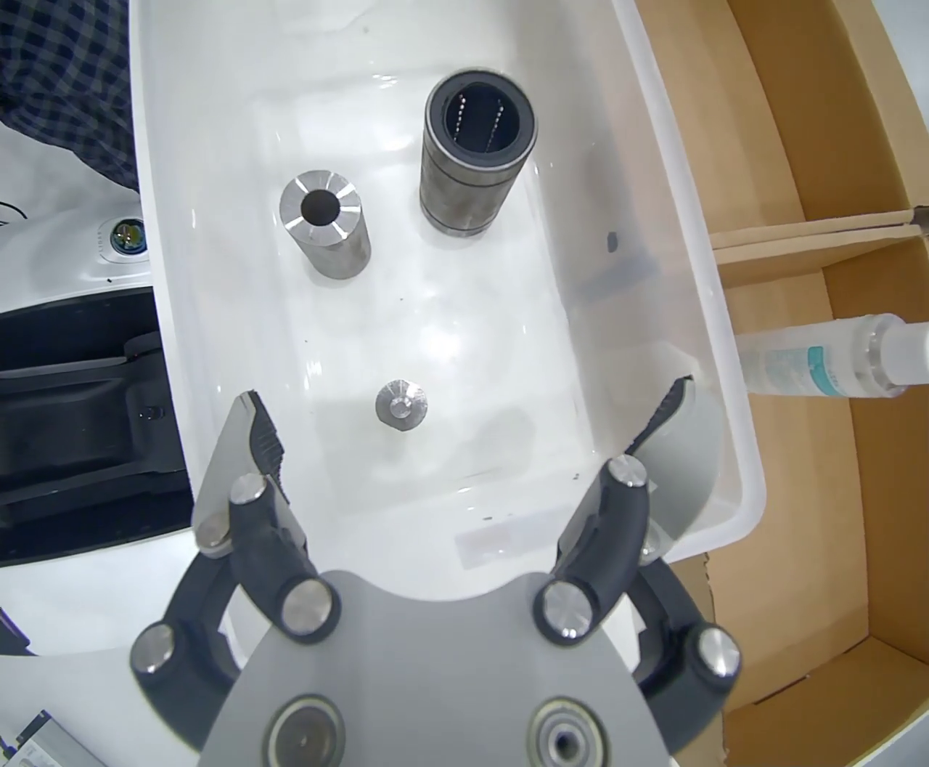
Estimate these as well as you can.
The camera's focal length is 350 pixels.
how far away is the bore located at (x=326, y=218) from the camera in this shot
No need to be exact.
Roughly 17 centimeters.
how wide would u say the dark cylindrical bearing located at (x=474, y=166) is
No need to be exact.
I'd estimate 5 centimeters.
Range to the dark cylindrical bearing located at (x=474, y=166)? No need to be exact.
I'd say 15 centimeters.
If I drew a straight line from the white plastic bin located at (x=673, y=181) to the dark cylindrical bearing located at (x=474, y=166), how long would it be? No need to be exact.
Looks like 8 centimeters.
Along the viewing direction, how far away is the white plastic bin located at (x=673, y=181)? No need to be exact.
Around 13 centimeters.
